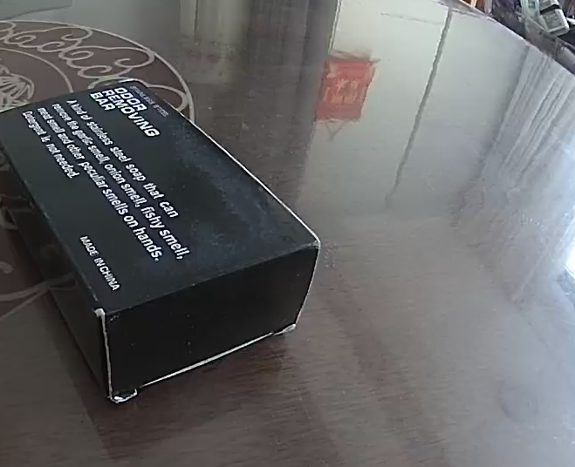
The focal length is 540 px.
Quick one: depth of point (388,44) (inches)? 16.0 inches
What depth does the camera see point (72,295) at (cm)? 11.8 centimeters
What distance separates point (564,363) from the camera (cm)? 18.2 centimeters
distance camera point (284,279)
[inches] 5.3 inches
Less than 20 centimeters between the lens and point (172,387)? Yes
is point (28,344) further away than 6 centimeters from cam Yes
